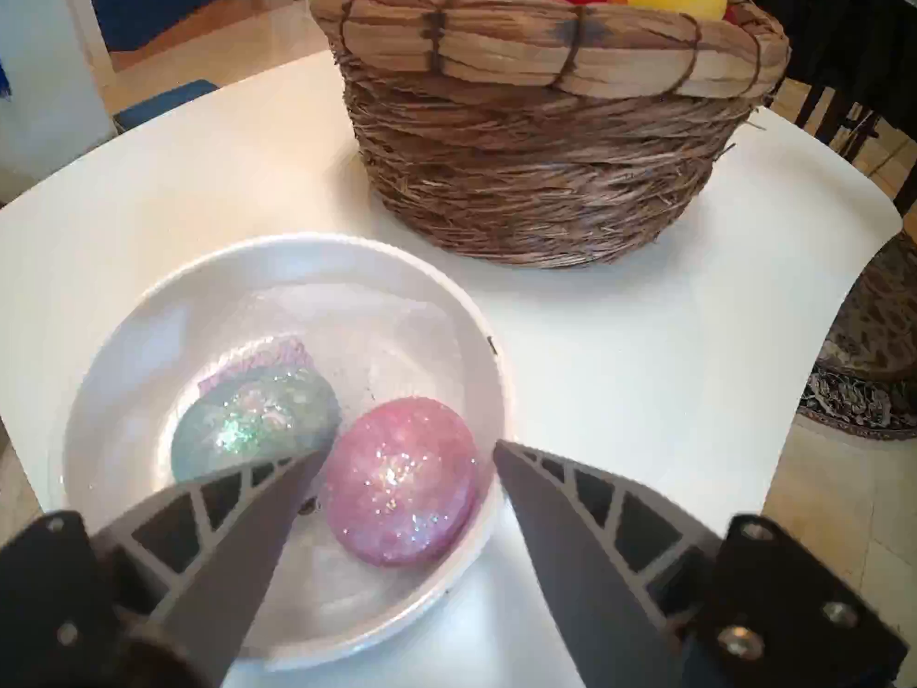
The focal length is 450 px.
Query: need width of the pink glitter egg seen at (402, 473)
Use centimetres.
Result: 4.2 centimetres.
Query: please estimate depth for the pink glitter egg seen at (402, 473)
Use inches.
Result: 4.5 inches.
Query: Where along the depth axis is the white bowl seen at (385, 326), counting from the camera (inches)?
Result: 6.9 inches.
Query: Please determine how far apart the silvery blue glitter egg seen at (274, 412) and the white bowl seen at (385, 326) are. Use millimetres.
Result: 64 millimetres.
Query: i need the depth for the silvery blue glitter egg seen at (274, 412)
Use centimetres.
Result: 12.4 centimetres.
